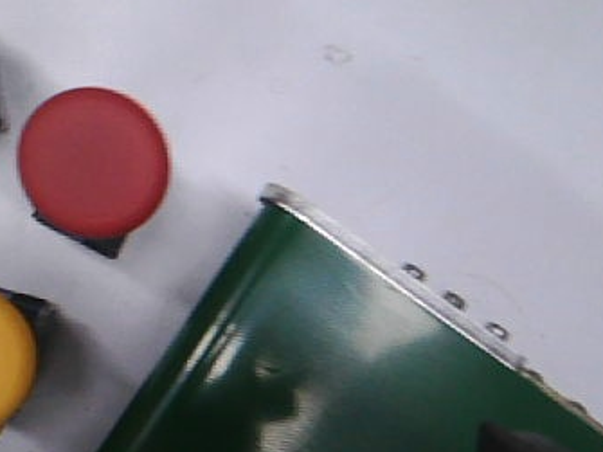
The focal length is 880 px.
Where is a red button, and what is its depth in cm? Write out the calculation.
Location: (94, 164)
Edge pixels: (24, 128), (163, 201)
Size in pixels = √((163 - 24)² + (201 - 128)²) = 157 px
Real size ≈ 3.9 cm
Depth = focal length · real size / size in pixels = 880 · 3.9 / 157 = 21.9 cm
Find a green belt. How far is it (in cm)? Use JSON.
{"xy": [335, 438], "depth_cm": 23.2}
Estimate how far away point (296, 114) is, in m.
0.303
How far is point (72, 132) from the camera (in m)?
0.221
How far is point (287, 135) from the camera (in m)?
0.303
